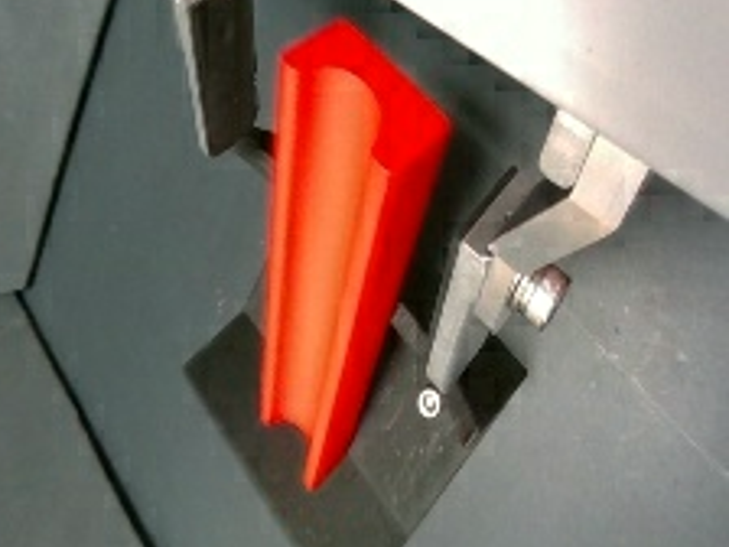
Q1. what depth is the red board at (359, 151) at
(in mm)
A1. 133mm.

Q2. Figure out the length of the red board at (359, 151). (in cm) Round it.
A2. 15cm.

